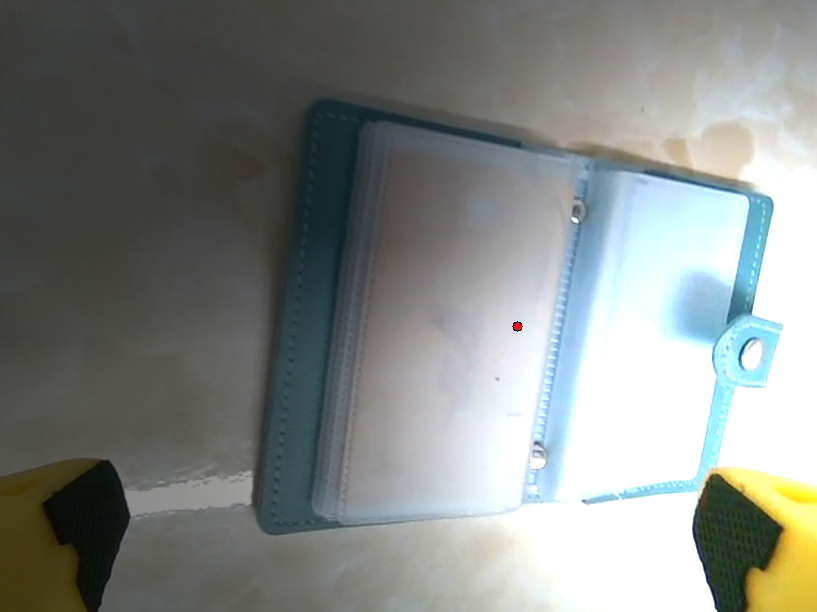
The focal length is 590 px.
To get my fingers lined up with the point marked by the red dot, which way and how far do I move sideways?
Right 28 mm.

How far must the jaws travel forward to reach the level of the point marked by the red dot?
61 mm.

